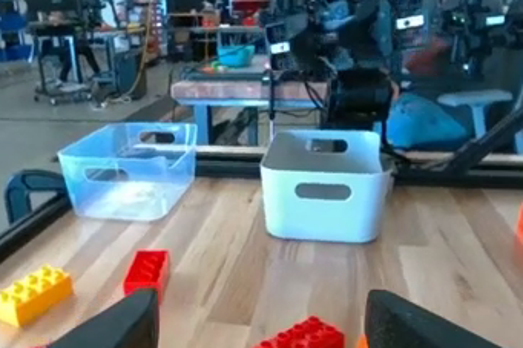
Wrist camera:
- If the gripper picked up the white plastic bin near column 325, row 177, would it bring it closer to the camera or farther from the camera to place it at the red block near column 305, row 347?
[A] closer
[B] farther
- [A] closer
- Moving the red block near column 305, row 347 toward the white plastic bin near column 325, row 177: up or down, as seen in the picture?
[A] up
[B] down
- [A] up
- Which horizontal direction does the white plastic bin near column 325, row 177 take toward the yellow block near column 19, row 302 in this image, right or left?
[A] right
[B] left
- [B] left
